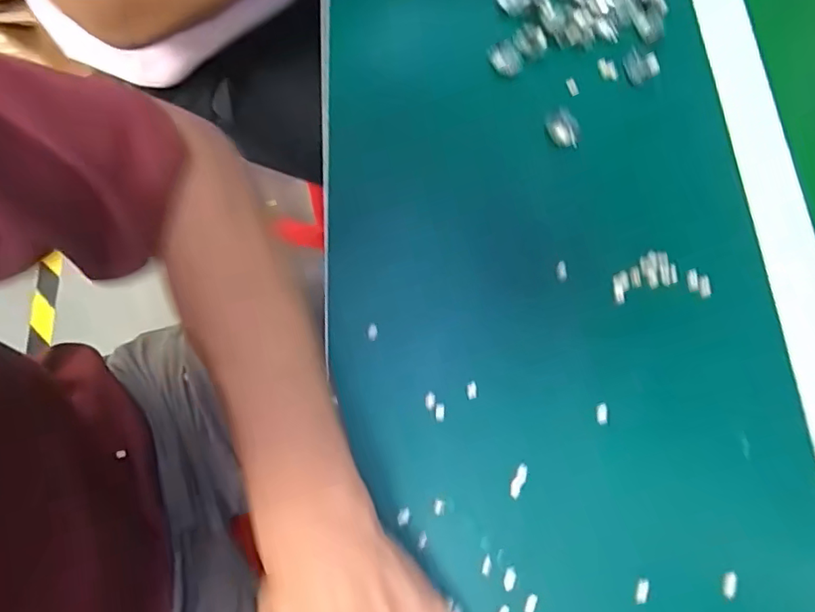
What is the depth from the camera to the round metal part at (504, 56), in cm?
40.3
